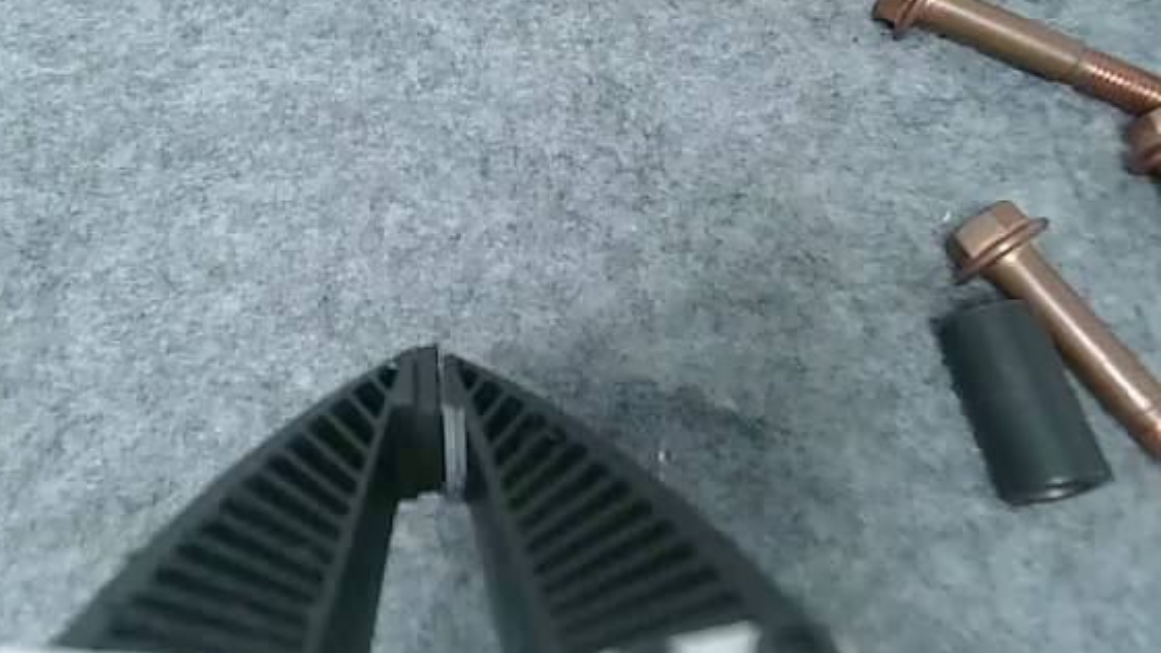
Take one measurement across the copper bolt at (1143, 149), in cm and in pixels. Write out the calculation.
Physical size ~ 1.2 cm
Endpoints: (1143, 116), (1143, 172)
Size in pixels = 172 - 116 = 56 px
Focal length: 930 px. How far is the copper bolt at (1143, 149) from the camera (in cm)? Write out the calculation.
Distance = focal length * physical size / size in pixels = 930 * 1.2 / 56 = 19.9 cm
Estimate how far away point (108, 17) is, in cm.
23.9
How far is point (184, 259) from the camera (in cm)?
20.3
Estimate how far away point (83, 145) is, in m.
0.219
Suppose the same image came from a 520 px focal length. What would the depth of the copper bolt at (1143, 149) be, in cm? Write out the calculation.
Distance = focal length * physical size / size in pixels = 520 * 1.2 / 56 = 11.1 cm
